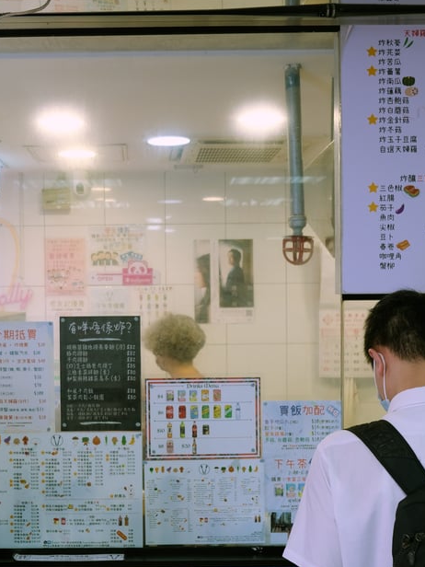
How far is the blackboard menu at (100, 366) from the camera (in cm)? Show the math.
Endpoints: (99, 316), (99, 431)
Physical span: about 37.6 cm
Span in pixels = 431 - 316 = 115 px
Focal length: about 630 px
Depth = focal length * physical span / span in pixels = 630 * 37.6 / 115 = 206.0 cm
